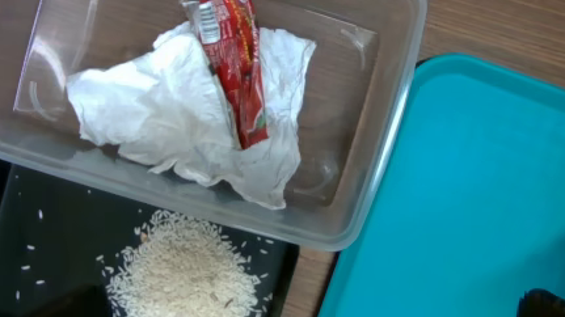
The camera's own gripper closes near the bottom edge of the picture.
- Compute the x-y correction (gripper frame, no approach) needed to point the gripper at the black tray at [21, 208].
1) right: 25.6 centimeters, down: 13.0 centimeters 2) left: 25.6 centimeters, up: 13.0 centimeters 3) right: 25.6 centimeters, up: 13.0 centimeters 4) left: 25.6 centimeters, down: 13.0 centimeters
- 4
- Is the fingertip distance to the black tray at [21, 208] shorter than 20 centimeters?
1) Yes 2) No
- 2
